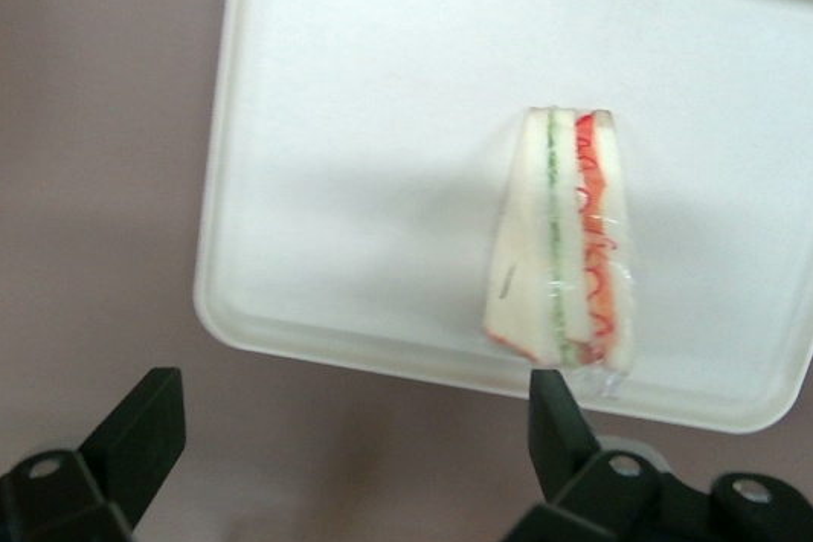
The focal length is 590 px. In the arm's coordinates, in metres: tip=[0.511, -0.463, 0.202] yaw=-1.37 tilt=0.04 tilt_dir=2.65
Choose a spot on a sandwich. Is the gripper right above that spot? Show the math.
Sandwich: pixel (555, 234)
Going straight down, the gripper lands at: (390, 212)
Error right in the picture ≈ 0.085 m
Error up in the picture ≈ 0.003 m
Picture right, in the arm's axes = (cos(yaw), sin(yaw)) = (cos(-1.37), sin(-1.37)) = (0.199, -0.980)
Picture up, in the arm's axes = (-sin(yaw), cos(yaw)) = (0.980, 0.199)
Move = error right × picture right + error up × picture up = 0.085 × (0.199, -0.980) + 0.003 × (0.980, 0.199) = (0.020, -0.083) m
Target = tip + move = (0.511, -0.463) + (0.020, -0.083) = (0.531, -0.546) m
Distance to move = √(0.020² + (-0.083)²) = 0.085 m
Lined up (within 0.02 m)? 0.085 ≥ 0.02, so no
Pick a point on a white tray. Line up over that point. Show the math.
White tray: pixel (371, 45)
Going straight down, the gripper lands at: (390, 212)
Error right in the picture ≈ -0.009 m
Error up in the picture ≈ 0.098 m
Picture right, in the arm's axes = (cos(yaw), sin(yaw)) = (cos(-1.37), sin(-1.37)) = (0.199, -0.980)
Picture up, in the arm's axes = (-sin(yaw), cos(yaw)) = (0.980, 0.199)
Move = error right × picture right + error up × picture up = -0.009 × (0.199, -0.980) + 0.098 × (0.980, 0.199) = (0.094, 0.028) m
Target = tip + move = (0.511, -0.463) + (0.094, 0.028) = (0.605, -0.435) m
Distance to move = √(0.094² + 0.028²) = 0.098 m
Lined up before moving (within 0.02 m)? 0.098 ≥ 0.02, so no
